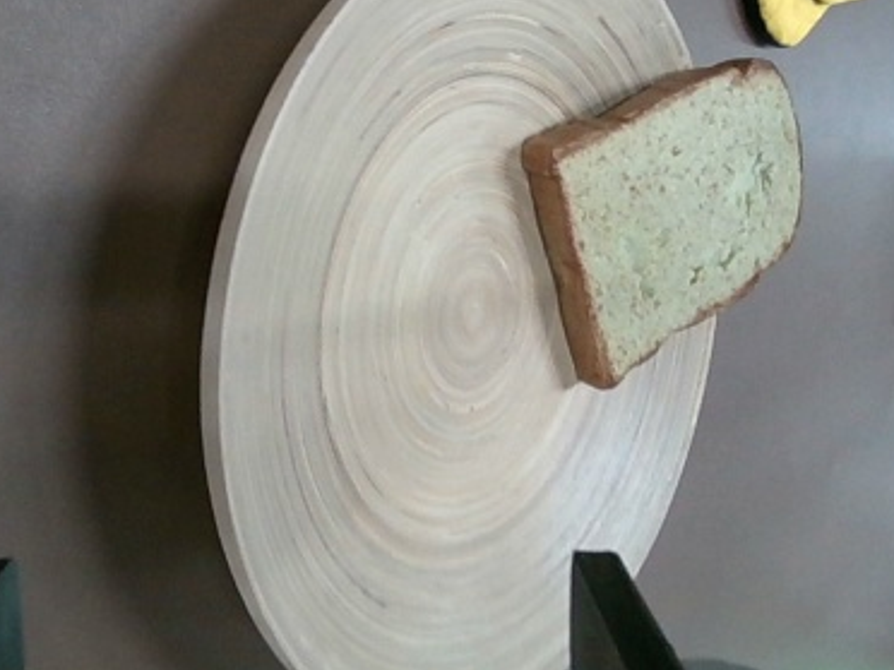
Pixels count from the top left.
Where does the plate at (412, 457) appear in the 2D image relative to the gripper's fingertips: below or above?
above
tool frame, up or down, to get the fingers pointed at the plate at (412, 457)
down
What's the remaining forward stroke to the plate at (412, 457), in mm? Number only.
179
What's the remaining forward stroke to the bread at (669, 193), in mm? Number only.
245
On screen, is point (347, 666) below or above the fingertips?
below
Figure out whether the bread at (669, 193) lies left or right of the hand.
right
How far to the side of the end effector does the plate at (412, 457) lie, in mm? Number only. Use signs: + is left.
-30
